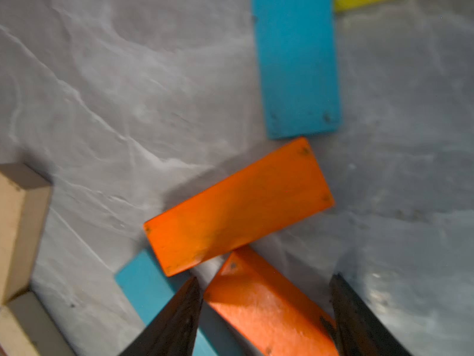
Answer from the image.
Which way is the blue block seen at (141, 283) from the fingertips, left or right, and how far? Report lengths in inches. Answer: 2.7 inches to the left
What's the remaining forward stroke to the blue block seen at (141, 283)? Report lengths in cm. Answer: 0.8 centimetres
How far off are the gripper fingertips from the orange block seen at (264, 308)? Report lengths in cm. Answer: 0.8 centimetres
